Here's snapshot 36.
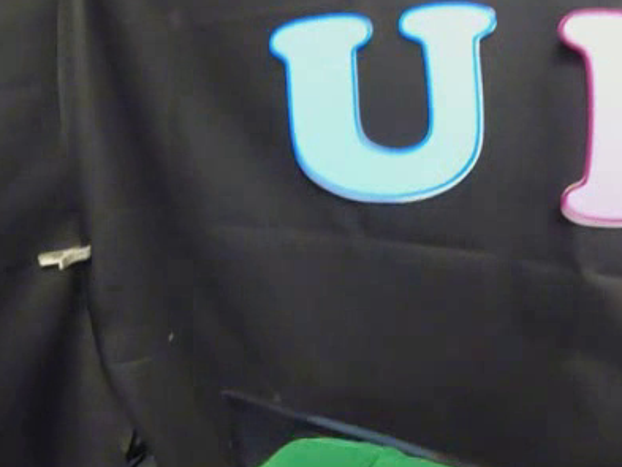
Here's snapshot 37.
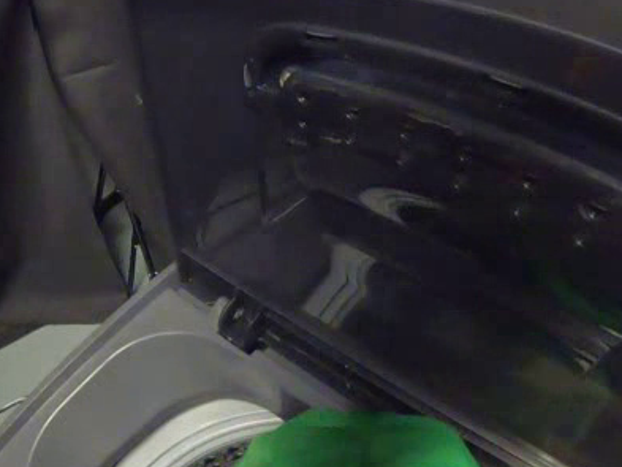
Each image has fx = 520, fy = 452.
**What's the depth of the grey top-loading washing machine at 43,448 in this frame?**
Approximately 26.8 cm.

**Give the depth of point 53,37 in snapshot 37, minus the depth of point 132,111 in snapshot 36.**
-20.6 cm.

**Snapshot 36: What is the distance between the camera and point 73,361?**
Approximately 106.7 cm.

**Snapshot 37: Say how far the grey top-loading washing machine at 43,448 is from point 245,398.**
Approximately 14.5 cm.

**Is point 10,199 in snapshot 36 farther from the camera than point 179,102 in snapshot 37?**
Yes.

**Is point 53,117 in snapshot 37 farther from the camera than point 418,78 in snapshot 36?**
Yes.

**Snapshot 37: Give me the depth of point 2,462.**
Approximately 25.3 cm.

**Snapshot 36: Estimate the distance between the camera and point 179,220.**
Approximately 95.0 cm.

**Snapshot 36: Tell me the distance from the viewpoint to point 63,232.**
Approximately 102.0 cm.

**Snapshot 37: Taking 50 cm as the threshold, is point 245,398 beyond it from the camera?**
No.

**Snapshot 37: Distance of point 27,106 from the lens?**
Approximately 84.7 cm.

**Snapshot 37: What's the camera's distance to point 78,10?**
Approximately 71.5 cm.

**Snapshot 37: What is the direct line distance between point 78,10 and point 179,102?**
Approximately 67.0 cm.

